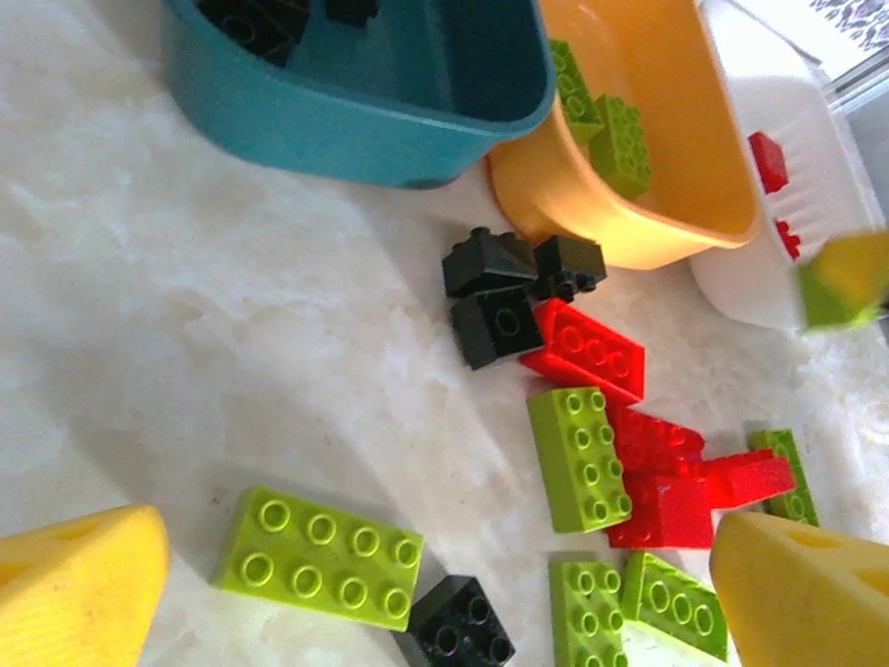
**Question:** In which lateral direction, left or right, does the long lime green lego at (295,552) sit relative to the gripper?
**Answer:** The answer is left.

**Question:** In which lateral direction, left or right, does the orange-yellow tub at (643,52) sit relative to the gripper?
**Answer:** The answer is right.

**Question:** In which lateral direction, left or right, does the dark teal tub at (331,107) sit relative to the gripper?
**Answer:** The answer is left.

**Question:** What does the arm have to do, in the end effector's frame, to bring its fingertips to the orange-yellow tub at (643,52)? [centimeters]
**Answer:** Measured from the fingertips in the gripper frame, the orange-yellow tub at (643,52) lies 14.7 centimeters to the right, 8.6 centimeters up and 37.5 centimeters forward.

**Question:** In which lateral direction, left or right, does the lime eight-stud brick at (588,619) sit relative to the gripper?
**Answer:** The answer is right.

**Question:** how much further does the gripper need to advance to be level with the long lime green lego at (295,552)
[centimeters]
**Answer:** About 5.5 centimeters, forward only.

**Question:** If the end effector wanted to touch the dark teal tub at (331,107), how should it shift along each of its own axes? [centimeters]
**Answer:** In the tool frame, the offset from the fingertips to the dark teal tub at (331,107) is 3.7 centimeters to the left, 6.1 centimeters up and 12.9 centimeters forward.

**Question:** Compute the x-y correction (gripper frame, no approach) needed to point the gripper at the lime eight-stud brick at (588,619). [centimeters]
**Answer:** Shift 6.4 centimeters to the right and 13.6 centimeters down.

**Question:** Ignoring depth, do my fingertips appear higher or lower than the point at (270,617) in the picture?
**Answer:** The fingertips are higher in the picture.

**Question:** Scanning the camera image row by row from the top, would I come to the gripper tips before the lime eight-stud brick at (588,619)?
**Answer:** Yes.

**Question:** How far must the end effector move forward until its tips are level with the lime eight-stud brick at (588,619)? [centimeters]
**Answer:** Roughly 8.6 centimeters.

